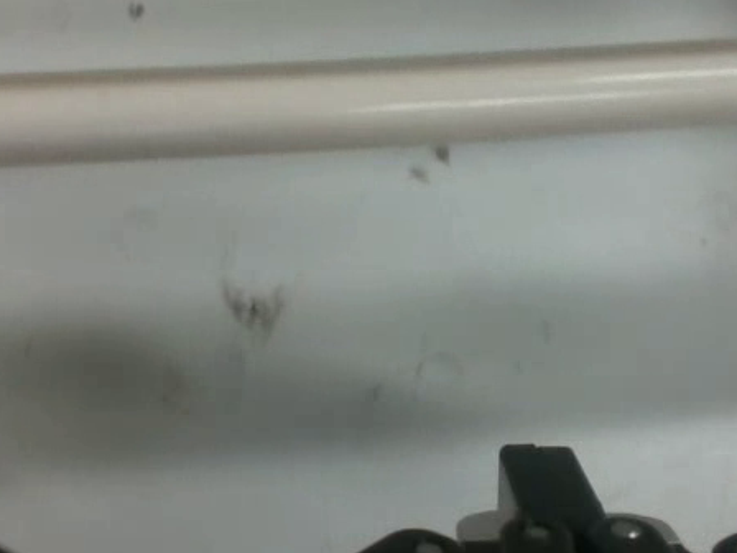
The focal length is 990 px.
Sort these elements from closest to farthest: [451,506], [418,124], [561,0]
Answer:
[418,124] → [451,506] → [561,0]

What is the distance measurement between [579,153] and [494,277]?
2.26 inches

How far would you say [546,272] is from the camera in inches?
12.82

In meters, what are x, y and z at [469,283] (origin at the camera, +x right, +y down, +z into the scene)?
(0.033, 0.002, 0.322)

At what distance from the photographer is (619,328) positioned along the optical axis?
0.319 meters

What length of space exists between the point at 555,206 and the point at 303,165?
86 millimetres

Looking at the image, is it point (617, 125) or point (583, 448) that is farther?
point (583, 448)

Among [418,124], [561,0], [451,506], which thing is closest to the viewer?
[418,124]

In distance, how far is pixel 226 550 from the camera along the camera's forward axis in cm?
28.1

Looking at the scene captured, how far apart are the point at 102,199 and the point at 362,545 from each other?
13.9 centimetres

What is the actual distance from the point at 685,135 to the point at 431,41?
95 millimetres

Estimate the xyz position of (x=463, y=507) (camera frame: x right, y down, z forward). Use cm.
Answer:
(2.8, 6.8, 29.0)

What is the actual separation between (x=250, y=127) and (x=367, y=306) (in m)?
0.122

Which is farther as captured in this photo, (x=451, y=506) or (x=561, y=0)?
(x=561, y=0)

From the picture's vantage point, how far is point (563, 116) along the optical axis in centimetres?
21.2

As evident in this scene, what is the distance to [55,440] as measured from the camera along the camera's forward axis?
291mm

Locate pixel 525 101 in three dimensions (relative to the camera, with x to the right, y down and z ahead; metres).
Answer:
(0.033, -0.036, 0.209)

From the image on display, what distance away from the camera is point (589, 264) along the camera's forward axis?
1.076 feet

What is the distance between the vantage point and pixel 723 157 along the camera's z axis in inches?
13.74

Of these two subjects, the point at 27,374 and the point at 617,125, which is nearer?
the point at 617,125

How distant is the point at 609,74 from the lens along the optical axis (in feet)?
0.692

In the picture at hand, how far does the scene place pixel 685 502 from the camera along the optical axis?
0.295m

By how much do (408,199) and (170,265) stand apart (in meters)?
0.081
